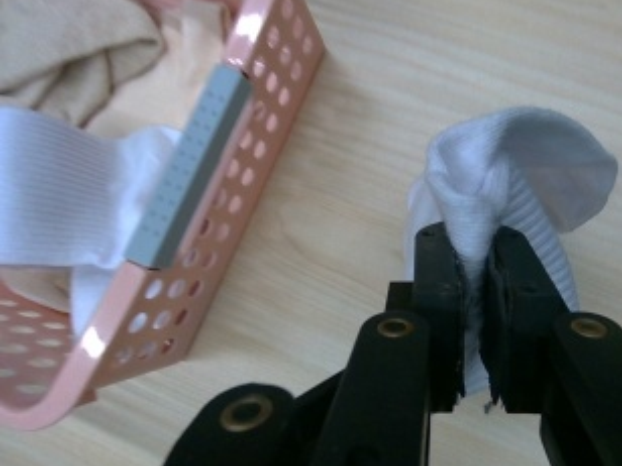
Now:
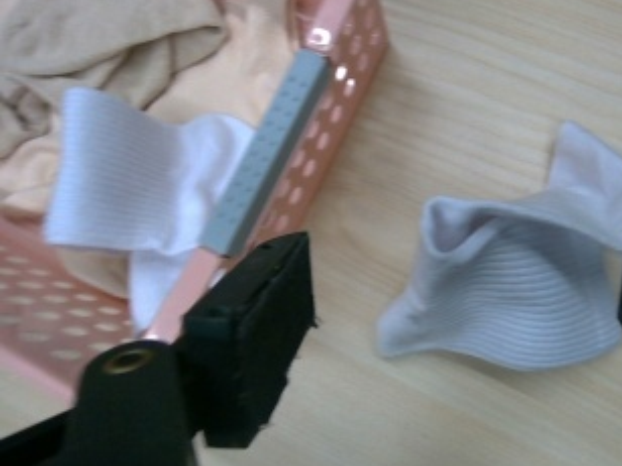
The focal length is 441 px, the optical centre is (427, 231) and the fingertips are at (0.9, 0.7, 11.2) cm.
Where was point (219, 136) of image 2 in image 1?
[159, 148]
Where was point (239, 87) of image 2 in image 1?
[178, 98]
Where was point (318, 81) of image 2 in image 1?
[235, 95]
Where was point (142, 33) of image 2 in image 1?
[75, 48]
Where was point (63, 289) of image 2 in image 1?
[5, 307]
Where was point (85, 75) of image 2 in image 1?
[21, 93]
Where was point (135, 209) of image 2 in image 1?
[71, 226]
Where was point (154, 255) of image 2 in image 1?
[95, 269]
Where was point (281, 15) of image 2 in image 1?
[216, 26]
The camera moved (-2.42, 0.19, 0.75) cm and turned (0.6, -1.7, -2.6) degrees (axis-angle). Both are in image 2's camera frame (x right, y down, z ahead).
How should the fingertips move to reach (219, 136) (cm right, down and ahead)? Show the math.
In image 1: (159, 148)
Lens distortion: small
Corrected for the turn = (159, 148) rotated by (-0.6, 1.7, 2.6) degrees = (181, 143)
Shift in x = 181 − 219 = -38 px
Pixels from centre = 181 − 427 = -246 px
Depth = (focal length × move right − pixels from centre × move ahead) ÷ shift = (441 × (-2.42) − (-246) × 0.75) ÷ (-38) = (-1067.22 − (-184.5)) ÷ (-38) = -882.72 ÷ (-38) = 23.2 cm
Right of the camera = (x − centre x) × depth ÷ focal length = (219 − 427) × 23.2 ÷ 441 = -10.9 cm
Down from the camera = (y − centre y) × depth ÷ focal length = (136 − 231) × 23.2 ÷ 441 = -5.0 cm
From the fingertips = (right, down, depth) − fingertips = (-10.9, -5.0, 23.2) − (0.9, 0.7, 11.2) = (-11.8, -5.7, 12.0) cm
Would the fingertips close on that exact spot? no
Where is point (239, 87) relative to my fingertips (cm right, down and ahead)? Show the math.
In image 1: (178, 98)
Lens distortion: small
Corrected for the turn = (178, 98) rotated by (-0.6, 1.7, 2.6) degrees = (202, 94)
Shift in x = 202 − 239 = -37 px
Pixels from centre = 202 − 427 = -225 px
Depth = (focal length × move right − pixels from centre × move ahead) ÷ shift = (441 × (-2.42) − (-225) × 0.75) ÷ (-37) = (-1067.22 − (-168.75)) ÷ (-37) = -898.47 ÷ (-37) = 24.3 cm
Right of the camera = (x − centre x) × depth ÷ focal length = (239 − 427) × 24.3 ÷ 441 = -10.4 cm
Down from the camera = (y − centre y) × depth ÷ focal length = (87 − 231) × 24.3 ÷ 441 = -7.9 cm
From the fingertips = (right, down, depth) − fingertips = (-10.4, -7.9, 24.3) − (0.9, 0.7, 11.2) = (-11.3, -8.6, 13.1) cm
Would the fingertips close on that exact spot? no
